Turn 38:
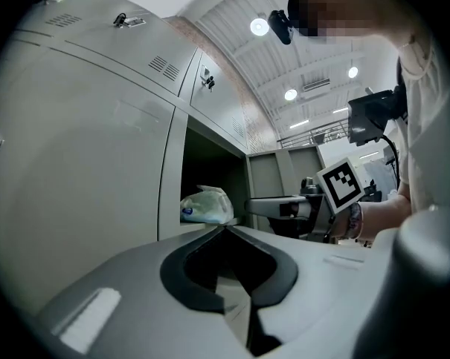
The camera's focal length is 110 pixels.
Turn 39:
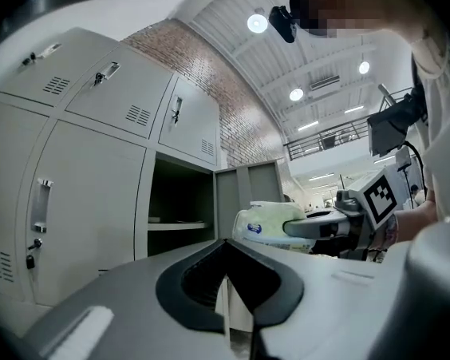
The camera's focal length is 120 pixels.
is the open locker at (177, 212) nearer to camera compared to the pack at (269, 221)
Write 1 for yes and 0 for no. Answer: 0
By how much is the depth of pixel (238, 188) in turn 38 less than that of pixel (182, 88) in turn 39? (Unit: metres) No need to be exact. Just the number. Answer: 0.07
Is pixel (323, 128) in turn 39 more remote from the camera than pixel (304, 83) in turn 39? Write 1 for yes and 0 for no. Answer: 1
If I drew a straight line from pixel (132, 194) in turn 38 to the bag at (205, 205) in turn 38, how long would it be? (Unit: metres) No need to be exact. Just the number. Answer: 0.17
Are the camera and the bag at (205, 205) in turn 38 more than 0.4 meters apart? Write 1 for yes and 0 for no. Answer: 0
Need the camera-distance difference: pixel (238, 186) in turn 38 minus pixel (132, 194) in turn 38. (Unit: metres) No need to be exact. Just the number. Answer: 0.30
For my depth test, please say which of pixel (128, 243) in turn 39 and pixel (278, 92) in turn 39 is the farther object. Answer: pixel (278, 92) in turn 39
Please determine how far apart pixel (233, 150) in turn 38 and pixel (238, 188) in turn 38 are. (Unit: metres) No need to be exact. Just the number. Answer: 0.14
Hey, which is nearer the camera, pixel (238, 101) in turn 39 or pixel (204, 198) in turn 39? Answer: pixel (204, 198) in turn 39
